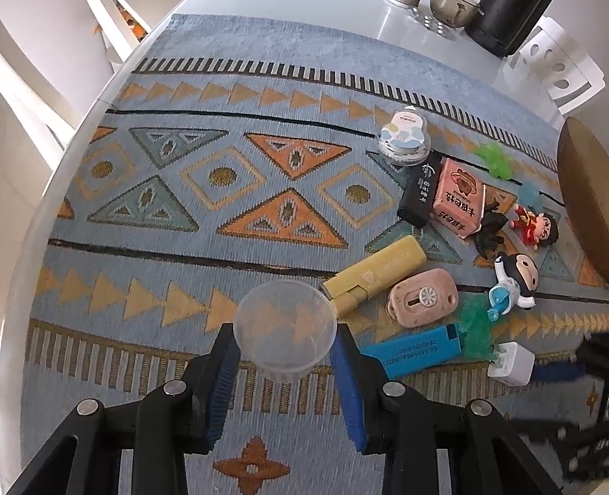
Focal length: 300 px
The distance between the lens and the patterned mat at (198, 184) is 19.4 centimetres.
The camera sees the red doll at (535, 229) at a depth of 22.9 centimetres.
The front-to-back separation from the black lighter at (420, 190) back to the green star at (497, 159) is 3.9 centimetres.
